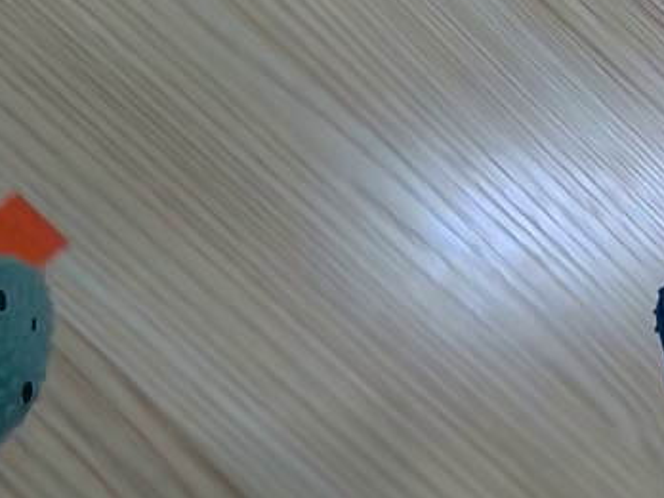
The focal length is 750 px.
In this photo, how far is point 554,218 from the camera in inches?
8.74

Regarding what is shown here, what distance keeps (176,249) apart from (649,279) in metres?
0.141

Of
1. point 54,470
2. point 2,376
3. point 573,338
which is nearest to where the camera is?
point 2,376

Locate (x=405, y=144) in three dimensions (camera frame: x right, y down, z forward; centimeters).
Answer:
(2.2, -3.1, 22.1)

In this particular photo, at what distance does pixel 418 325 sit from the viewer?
212 millimetres

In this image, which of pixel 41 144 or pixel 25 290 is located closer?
pixel 25 290

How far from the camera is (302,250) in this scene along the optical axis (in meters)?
0.212

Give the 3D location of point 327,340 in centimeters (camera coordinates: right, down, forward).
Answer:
(-0.1, 2.6, 20.9)

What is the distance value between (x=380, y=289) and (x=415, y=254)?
0.014 meters

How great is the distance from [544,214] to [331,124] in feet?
0.227

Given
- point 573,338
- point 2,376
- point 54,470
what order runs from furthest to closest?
point 573,338, point 54,470, point 2,376

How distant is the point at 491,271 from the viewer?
21.7 centimetres

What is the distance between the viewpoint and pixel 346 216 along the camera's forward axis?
21.5 centimetres

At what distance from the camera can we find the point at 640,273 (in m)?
0.222

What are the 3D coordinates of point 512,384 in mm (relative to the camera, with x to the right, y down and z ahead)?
(53, 40, 213)

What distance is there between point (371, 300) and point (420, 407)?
0.109ft

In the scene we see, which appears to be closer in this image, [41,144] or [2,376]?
[2,376]

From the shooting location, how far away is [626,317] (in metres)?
0.219

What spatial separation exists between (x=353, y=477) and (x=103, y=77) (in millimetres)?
129

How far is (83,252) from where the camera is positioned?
0.676 feet

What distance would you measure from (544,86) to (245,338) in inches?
4.68

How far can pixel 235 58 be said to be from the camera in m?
0.219
